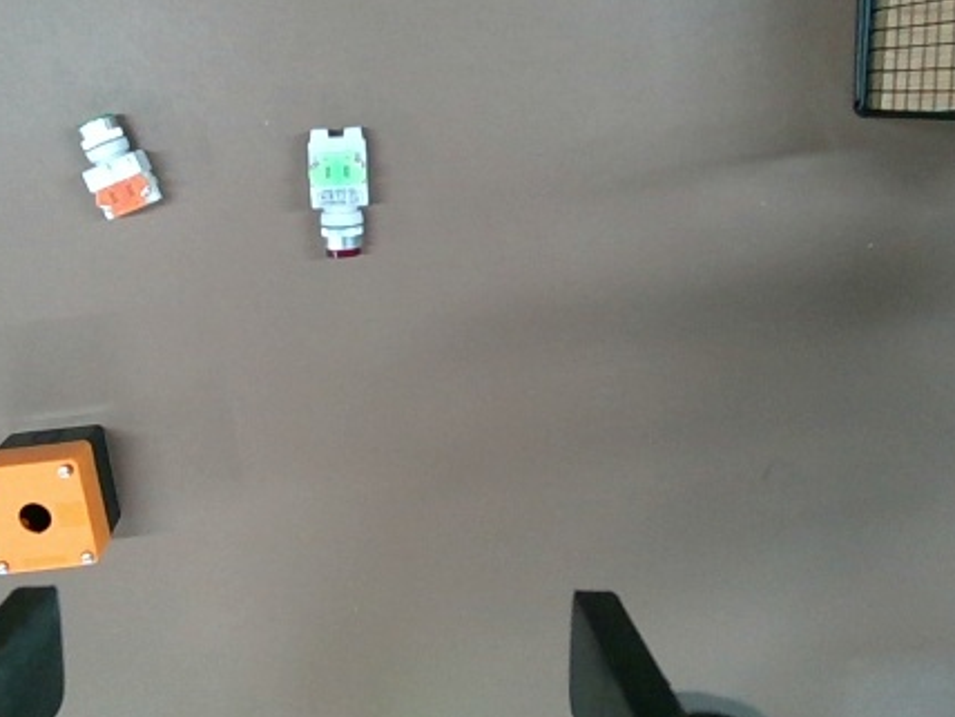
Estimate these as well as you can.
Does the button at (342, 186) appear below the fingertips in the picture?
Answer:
No.
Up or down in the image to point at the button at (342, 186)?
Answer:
It's up.
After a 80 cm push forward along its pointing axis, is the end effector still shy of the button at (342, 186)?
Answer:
No
